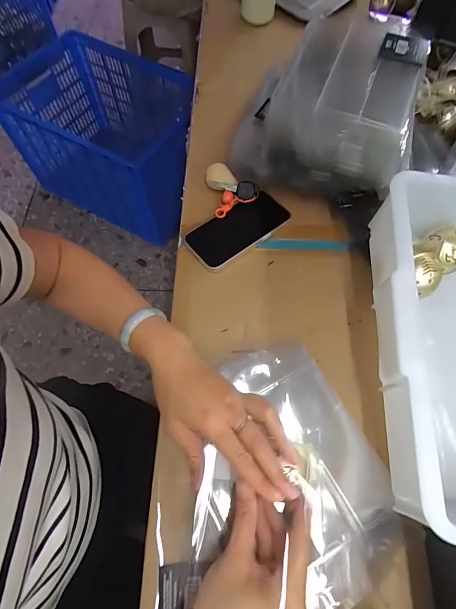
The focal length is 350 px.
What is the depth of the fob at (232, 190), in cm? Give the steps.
Edges: (211, 164), (234, 205)
Actual size across the view ≈ 6.8 cm
Apparent size = √((234 − 211)² + (205 − 164)²) = 47 px
Depth = focal length × actual size ÷ apparent size = 350 × 6.8 ÷ 47 = 50.6 cm
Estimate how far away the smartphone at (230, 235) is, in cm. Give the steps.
Edges: (195, 257), (278, 202)
Actual size across the view ≈ 13.9 cm
Apparent size = √((278 − 195)² + (257 − 202)²) = 100 px
Depth = focal length × actual size ÷ apparent size = 350 × 13.9 ÷ 100 = 48.6 cm
